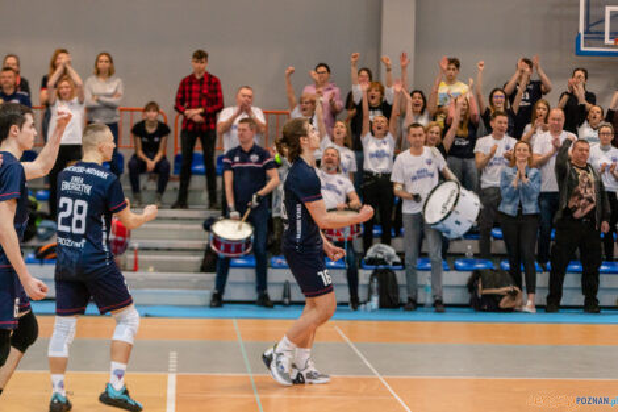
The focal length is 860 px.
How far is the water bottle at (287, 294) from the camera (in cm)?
1295.3
